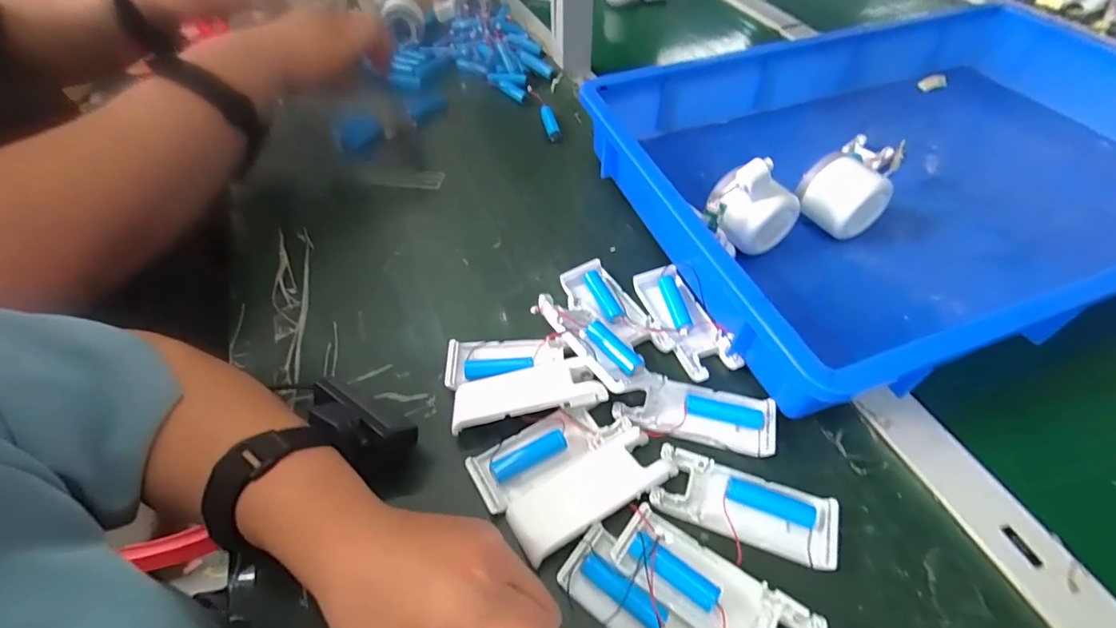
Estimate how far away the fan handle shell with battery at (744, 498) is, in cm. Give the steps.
Opposite edges: (651, 491), (837, 553)
True span ≈ 11.9 cm
Apparent span = √((837 - 651)² + (553 - 491)²) = 196 px
Focal length ≈ 490 px
Depth = focal length × true span / apparent span = 490 × 11.9 / 196 = 29.8 cm
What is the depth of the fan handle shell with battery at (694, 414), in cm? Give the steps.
Opposite edges: (613, 404), (776, 441)
True span ≈ 11.2 cm
Apparent span = √((776 - 613)² + (441 - 404)²) = 167 px
Depth = focal length × true span / apparent span = 490 × 11.2 / 167 = 32.9 cm
